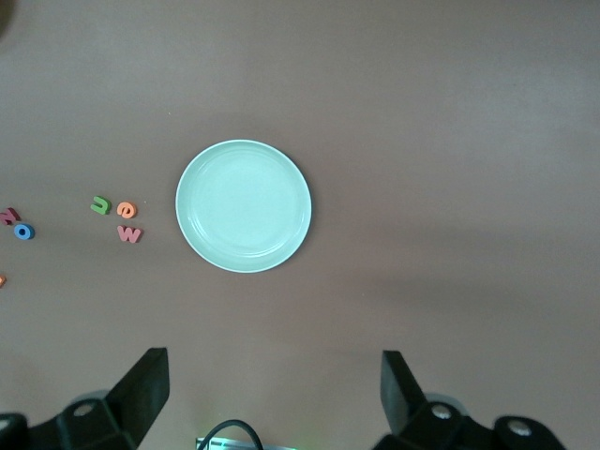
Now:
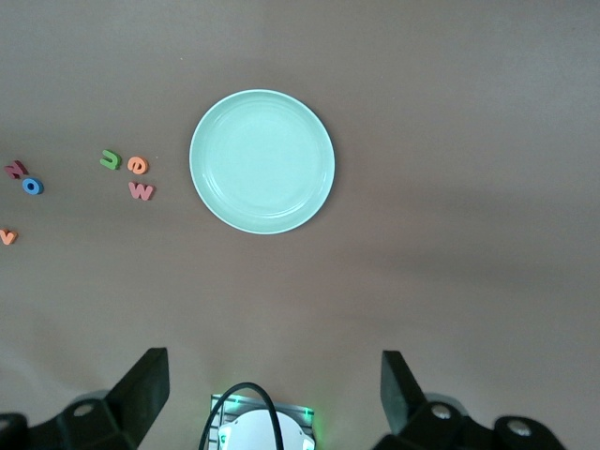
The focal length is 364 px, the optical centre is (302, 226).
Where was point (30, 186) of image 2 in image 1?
[21, 231]
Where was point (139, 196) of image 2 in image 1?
[127, 239]
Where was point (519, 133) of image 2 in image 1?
[478, 174]
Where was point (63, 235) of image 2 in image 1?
[51, 278]
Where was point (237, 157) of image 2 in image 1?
[221, 201]
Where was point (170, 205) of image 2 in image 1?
[156, 247]
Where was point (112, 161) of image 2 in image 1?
[103, 206]
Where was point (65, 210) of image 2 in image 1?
[54, 254]
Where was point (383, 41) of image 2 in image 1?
[351, 96]
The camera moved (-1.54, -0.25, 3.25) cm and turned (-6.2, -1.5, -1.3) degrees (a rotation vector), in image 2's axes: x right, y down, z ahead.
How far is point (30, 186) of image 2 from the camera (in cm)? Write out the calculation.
Same point in image 1: (21, 231)
Lens distortion: small
With the camera's turn undone = (21, 231) rotated by (6.2, 1.5, 1.3) degrees = (35, 186)
Shift in x = 35 − 30 = 5 px, too small to triangulate
Depth by eye ≈ 54.4 cm
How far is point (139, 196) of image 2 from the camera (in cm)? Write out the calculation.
Same point in image 1: (127, 239)
Lens distortion: small
With the camera's turn undone = (127, 239) rotated by (6.2, 1.5, 1.3) degrees = (138, 196)
Shift in x = 138 − 139 = -1 px, too small to triangulate
Depth by eye ≈ 54.4 cm
